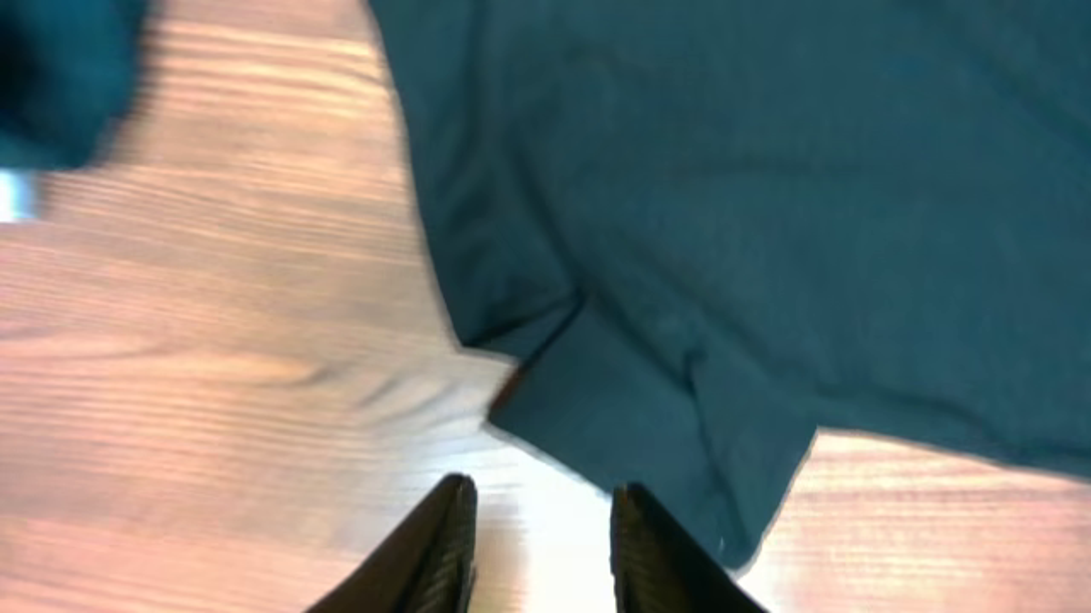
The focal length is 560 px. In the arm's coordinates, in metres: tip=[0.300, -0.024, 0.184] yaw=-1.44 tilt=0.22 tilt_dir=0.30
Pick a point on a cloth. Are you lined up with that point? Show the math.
Cloth: at (70, 40)
Spot straight below the gripper: (560, 284)
Gap right in the picture ~ -0.206 m
Gap up in the picture ~ 0.108 m
Picture right, in the arm's axes = (cos(yaw), sin(yaw)) = (cos(-1.44), sin(-1.44)) = (0.130, -0.991)
Picture up, in the arm's axes = (-sin(yaw), cos(yaw)) = (0.991, 0.130)
Move = gap right * picture right + gap up * picture up = -0.206 * (0.130, -0.991) + 0.108 * (0.991, 0.130) = (0.080, 0.218) m
New position = tip + move = (0.300, -0.024) + (0.080, 0.218) = (0.380, 0.194) m
Length of the move = sqrt(0.080**2 + 0.218**2) = 0.232 m
Lined up (within 0.02 m)? 0.232 >= 0.02, so no
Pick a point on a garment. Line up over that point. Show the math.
Garment: at (756, 188)
Spot straight below the gripper: (560, 284)
Gap right in the picture ~ 0.092 m
Gap up in the picture ~ 0.048 m
Picture right, in the arm's axes = (cos(yaw), sin(yaw)) = (cos(-1.44), sin(-1.44)) = (0.130, -0.991)
Picture up, in the arm's axes = (-sin(yaw), cos(yaw)) = (0.991, 0.130)
Move = gap right * picture right + gap up * picture up = 0.092 * (0.130, -0.991) + 0.048 * (0.991, 0.130) = (0.060, -0.085) m
New position = tip + move = (0.300, -0.024) + (0.060, -0.085) = (0.360, -0.109) m
Length of the move = sqrt(0.060**2 + (-0.085)**2) = 0.104 m
Lined up before moving (within 0.02 m)? 0.104 >= 0.02, so no
